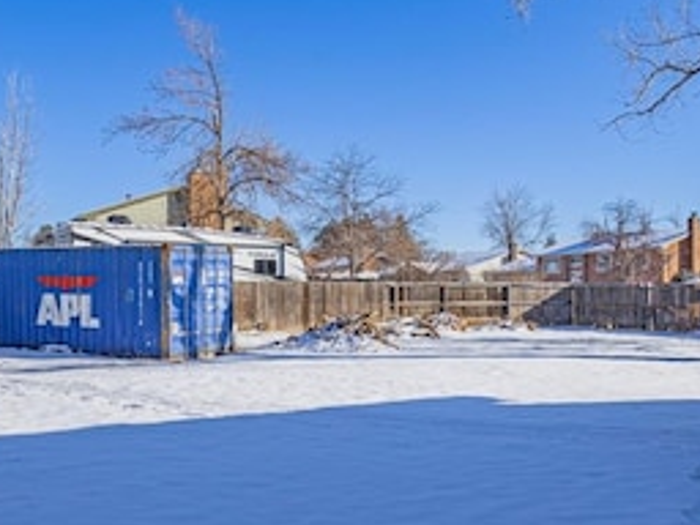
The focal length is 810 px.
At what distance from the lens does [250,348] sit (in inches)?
699

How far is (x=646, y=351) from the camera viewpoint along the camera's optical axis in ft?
56.4

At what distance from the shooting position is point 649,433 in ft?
25.6

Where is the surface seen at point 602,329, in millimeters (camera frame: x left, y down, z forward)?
(-7068, 1995, 24033)

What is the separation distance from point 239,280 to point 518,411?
1529 cm

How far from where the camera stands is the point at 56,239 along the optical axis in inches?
1006

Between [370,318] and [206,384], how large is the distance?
815 centimetres

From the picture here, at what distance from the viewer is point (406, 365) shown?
14.3 metres

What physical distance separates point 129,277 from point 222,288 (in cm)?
220

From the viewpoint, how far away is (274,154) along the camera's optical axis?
32.2 metres

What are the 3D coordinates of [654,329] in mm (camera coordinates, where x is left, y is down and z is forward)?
(-8314, 1945, 23543)

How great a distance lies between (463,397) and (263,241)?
57.3ft

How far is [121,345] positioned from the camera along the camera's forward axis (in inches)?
595

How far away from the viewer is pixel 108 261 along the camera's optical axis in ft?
50.3

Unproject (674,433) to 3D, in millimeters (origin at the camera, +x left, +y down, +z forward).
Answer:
(-2953, 1613, 7826)

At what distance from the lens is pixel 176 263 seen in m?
15.2
